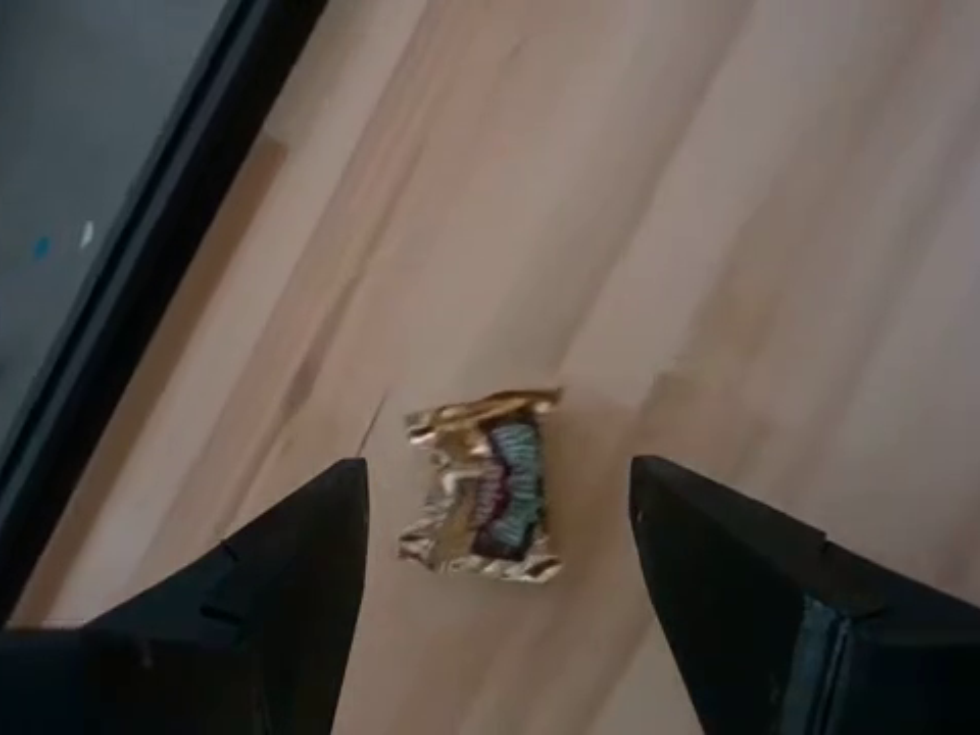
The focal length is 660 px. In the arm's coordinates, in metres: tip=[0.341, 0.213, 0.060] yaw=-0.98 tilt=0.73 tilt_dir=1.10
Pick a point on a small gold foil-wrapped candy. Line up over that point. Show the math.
Small gold foil-wrapped candy: at (478, 533)
Where the gripper would land: (565, 510)
Offset right in the picture ≈ -0.017 m
Offset up in the picture ≈ -0.005 m
Picture right, in the arm's axes = (cos(yaw), sin(yaw)) = (cos(-0.98), sin(-0.98)) = (0.557, -0.830)
Picture up, in the arm's axes = (-sin(yaw), cos(yaw)) = (0.830, 0.557)
Move = offset right · picture right + offset up · picture up = -0.017 · (0.557, -0.830) + (-0.005) · (0.830, 0.557) = (-0.014, 0.011) m
New position = tip + move = (0.341, 0.213) + (-0.014, 0.011) = (0.327, 0.224) m
Length of the move = √((-0.014)² + 0.011²) = 0.018 m
Lined up before moving (within 0.02 m)? 0.018 < 0.02, so yes
